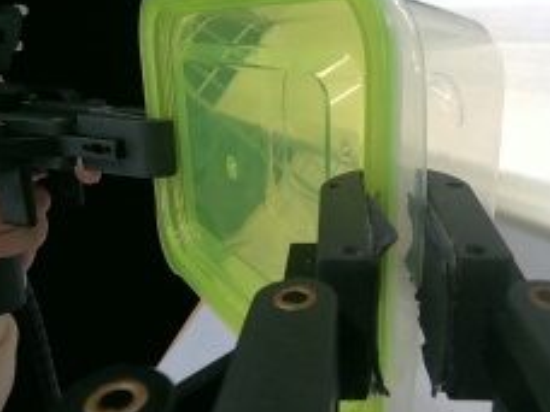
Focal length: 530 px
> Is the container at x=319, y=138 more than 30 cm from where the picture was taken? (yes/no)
no
